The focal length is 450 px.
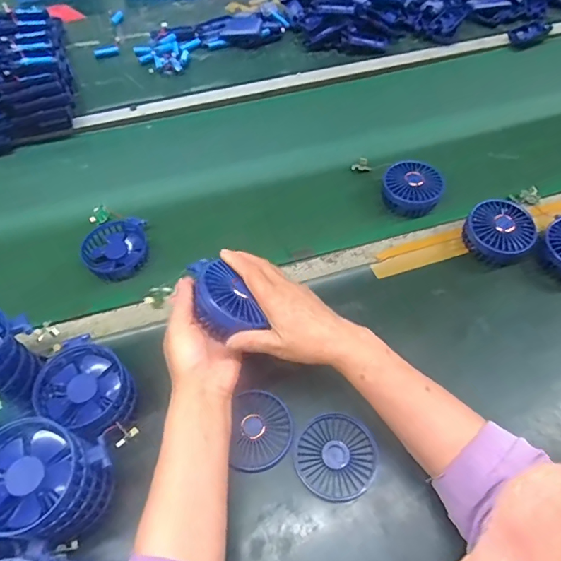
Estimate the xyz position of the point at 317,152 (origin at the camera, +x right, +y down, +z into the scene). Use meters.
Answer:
(0.083, -0.287, 1.021)

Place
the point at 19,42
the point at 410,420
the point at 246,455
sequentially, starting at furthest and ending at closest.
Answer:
the point at 19,42
the point at 246,455
the point at 410,420

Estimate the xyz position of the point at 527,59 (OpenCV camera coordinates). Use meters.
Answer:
(0.696, -0.622, 1.279)

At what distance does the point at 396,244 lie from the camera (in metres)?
0.634

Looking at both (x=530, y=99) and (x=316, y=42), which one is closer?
(x=316, y=42)

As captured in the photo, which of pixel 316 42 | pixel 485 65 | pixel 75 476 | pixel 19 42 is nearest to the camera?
pixel 75 476

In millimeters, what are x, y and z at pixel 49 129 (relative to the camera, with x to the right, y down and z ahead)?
(-411, -269, 809)

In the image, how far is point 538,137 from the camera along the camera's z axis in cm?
96.1

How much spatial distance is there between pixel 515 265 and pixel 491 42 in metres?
0.542

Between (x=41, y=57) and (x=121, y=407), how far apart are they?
2.127 feet

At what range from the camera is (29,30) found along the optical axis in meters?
0.836

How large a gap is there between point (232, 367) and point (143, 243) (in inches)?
11.46

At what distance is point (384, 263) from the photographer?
0.617 meters

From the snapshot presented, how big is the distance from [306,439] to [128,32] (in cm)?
96.4

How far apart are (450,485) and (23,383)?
16.93 inches

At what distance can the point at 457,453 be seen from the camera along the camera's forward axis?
403 mm

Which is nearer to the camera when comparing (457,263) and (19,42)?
(457,263)

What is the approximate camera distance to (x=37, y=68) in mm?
773

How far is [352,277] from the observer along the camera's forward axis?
2.021ft

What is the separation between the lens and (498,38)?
883 millimetres

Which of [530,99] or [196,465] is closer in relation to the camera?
[196,465]

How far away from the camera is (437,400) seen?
1.400 feet

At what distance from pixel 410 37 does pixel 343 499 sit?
891 millimetres
